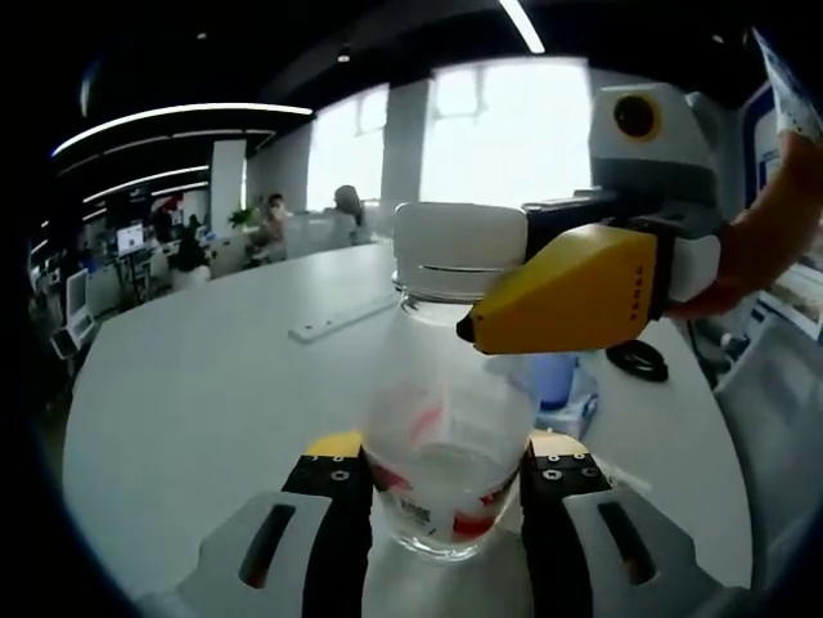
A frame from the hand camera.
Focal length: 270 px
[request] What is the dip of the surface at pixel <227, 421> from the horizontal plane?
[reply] 0°
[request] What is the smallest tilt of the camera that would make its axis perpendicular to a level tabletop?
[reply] 68°
